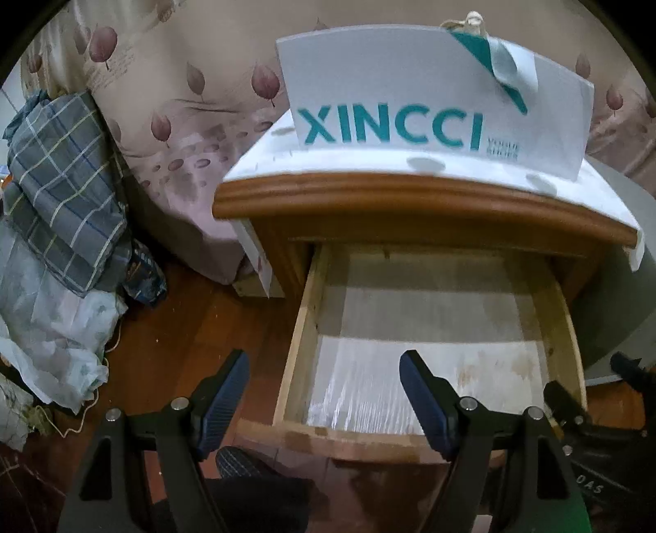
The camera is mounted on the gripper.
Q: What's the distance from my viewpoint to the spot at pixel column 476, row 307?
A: 32.6 cm.
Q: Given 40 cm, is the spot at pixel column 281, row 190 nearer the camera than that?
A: Yes.
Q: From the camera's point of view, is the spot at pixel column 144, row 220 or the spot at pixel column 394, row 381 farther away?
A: The spot at pixel column 144, row 220.
